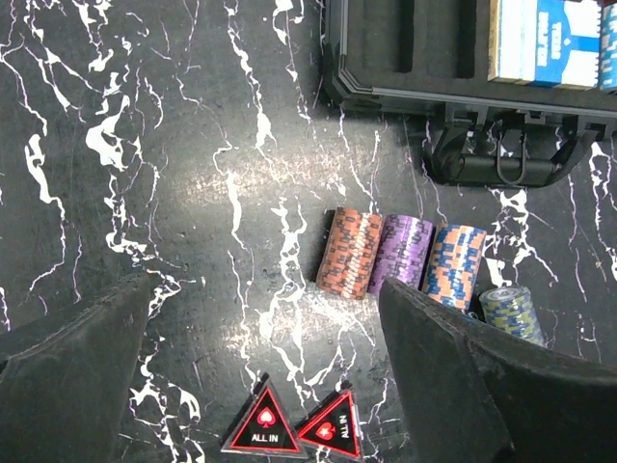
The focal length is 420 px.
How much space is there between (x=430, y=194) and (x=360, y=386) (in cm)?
18.1

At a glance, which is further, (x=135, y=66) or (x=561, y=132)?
(x=561, y=132)

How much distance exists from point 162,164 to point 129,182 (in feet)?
0.096

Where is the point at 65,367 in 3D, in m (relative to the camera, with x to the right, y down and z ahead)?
(-0.052, 0.029, 0.084)

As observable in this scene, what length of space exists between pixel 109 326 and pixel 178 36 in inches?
11.36

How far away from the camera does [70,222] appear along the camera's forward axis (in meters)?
0.305

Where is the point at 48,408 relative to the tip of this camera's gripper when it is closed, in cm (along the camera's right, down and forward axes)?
(-3.5, 1.6, -7.0)

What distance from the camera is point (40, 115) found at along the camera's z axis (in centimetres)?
29.9

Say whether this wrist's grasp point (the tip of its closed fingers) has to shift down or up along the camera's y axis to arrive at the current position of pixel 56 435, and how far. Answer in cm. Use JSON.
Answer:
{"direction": "down", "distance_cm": 2.3}

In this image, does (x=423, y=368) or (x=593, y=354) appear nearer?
(x=423, y=368)

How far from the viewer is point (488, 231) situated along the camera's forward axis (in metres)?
0.401

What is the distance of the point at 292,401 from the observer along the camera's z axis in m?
0.353

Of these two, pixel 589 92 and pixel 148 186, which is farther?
pixel 589 92

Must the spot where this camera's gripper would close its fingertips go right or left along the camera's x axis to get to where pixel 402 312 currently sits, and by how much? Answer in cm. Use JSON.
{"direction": "right", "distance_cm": 4.4}

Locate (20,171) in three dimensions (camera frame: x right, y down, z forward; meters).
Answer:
(-0.218, -0.046, 0.295)

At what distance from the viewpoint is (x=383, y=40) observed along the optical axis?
33.9 cm

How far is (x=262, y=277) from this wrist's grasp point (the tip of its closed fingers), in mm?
199

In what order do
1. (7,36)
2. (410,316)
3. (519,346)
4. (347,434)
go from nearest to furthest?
1. (519,346)
2. (410,316)
3. (7,36)
4. (347,434)

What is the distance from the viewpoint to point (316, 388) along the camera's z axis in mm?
359

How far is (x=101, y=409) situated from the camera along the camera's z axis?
0.341ft

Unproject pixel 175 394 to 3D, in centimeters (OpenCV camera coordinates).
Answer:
(-10.7, 13.2, 32.7)

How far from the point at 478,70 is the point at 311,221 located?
174 mm

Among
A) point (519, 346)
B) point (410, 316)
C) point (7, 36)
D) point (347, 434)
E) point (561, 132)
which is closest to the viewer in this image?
point (519, 346)

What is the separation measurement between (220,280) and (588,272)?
35.8cm

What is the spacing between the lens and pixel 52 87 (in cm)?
30.1

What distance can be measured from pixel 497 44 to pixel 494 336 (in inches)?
12.05

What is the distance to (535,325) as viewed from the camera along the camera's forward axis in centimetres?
36.8
